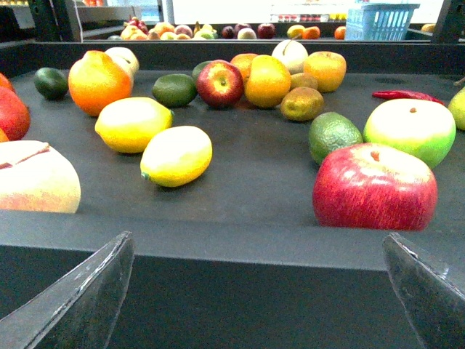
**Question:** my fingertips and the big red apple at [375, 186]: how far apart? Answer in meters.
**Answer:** 0.121 meters

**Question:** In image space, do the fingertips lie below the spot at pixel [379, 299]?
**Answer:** no

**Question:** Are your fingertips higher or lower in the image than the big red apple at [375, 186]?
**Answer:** lower

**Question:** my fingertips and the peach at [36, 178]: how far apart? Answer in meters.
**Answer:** 0.183 meters

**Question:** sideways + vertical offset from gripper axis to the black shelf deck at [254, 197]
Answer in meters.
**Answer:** right by 0.014 meters / down by 0.093 meters

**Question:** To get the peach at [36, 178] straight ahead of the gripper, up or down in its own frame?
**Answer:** down

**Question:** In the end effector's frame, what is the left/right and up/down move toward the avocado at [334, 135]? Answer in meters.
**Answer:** right by 0.099 meters / down by 0.044 meters

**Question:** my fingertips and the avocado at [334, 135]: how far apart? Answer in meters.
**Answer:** 0.238 meters

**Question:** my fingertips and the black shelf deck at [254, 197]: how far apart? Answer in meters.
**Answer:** 0.191 meters

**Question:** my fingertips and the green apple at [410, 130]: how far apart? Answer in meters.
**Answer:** 0.253 meters

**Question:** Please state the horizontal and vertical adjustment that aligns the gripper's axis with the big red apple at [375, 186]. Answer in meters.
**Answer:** right by 0.084 meters / down by 0.028 meters

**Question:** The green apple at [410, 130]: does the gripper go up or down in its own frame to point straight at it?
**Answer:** down

